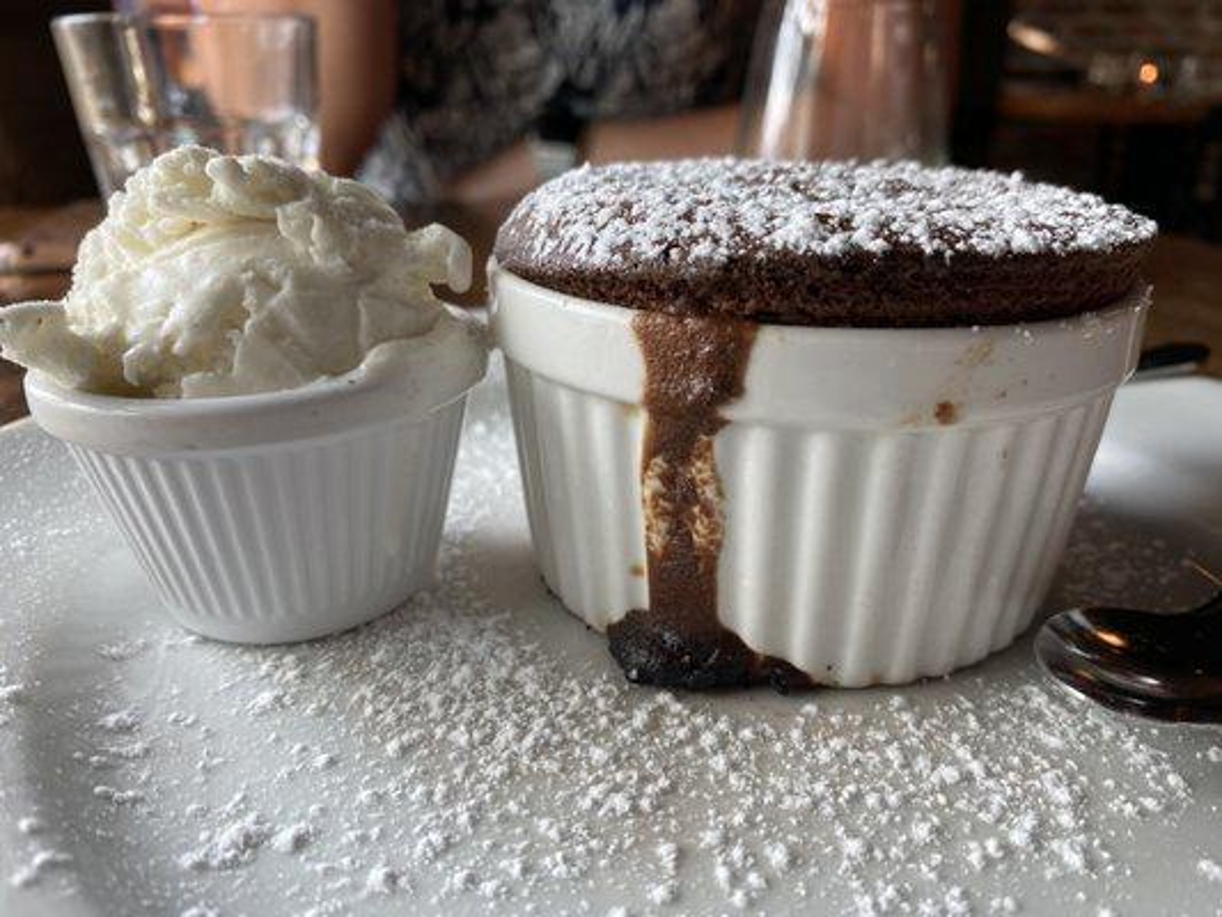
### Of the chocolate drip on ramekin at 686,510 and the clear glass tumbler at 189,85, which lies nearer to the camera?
chocolate drip on ramekin

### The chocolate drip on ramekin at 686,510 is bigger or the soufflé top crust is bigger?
soufflé top crust

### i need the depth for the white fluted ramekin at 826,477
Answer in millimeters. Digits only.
240

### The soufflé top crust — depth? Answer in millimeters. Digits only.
230

